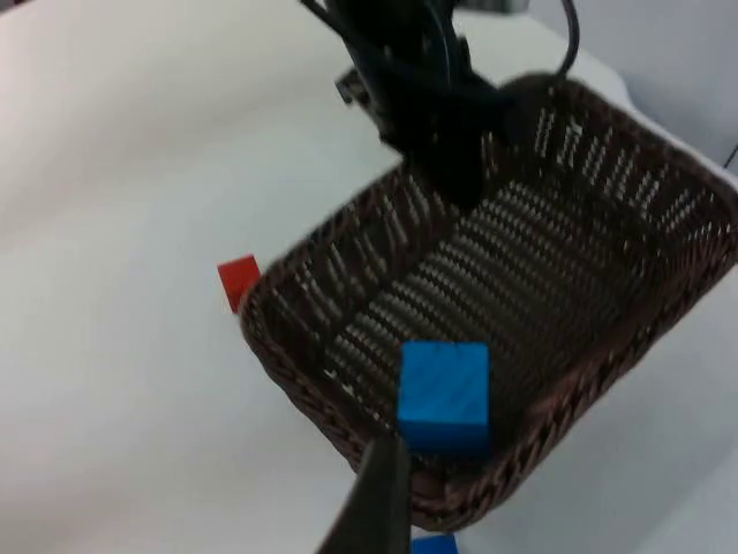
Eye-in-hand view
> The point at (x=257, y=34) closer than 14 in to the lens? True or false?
false
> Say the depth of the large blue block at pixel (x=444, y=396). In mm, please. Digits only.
438
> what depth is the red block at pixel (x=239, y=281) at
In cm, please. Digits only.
53.5
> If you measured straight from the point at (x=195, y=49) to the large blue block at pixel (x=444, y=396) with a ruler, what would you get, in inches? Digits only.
19.0
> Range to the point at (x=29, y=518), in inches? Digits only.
18.3
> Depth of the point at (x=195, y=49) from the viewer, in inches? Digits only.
28.5
